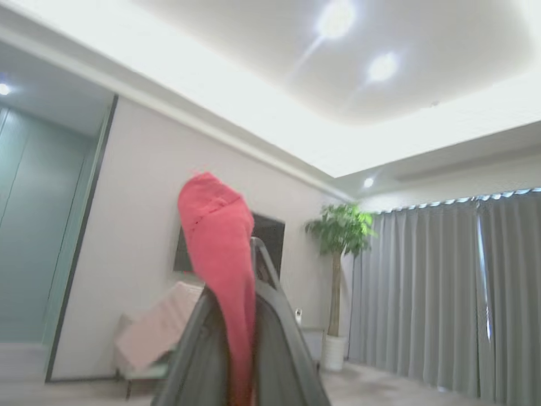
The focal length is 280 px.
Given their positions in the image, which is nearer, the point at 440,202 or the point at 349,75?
the point at 349,75

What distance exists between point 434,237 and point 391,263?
589 mm

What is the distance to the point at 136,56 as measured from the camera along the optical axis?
7.301ft

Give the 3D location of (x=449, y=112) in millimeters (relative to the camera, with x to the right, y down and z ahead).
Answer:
(1533, -774, 2596)

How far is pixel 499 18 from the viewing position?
177.2 centimetres

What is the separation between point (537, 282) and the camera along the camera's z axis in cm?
268.4

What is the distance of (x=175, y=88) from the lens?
8.268 feet

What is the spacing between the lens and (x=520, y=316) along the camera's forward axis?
2.689 meters

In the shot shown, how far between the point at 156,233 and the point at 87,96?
57.03 inches

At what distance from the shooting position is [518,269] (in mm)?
2808

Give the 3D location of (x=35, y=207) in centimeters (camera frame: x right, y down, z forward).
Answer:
(-245.2, 3.3, 263.6)

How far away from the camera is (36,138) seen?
9.059 feet

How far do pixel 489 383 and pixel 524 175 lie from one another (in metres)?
2.065

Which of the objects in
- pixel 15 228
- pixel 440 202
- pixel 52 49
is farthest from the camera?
pixel 440 202

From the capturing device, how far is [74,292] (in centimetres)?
180.0

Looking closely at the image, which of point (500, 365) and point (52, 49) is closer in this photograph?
point (52, 49)

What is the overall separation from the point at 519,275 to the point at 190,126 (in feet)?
11.417

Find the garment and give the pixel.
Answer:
[218,237]
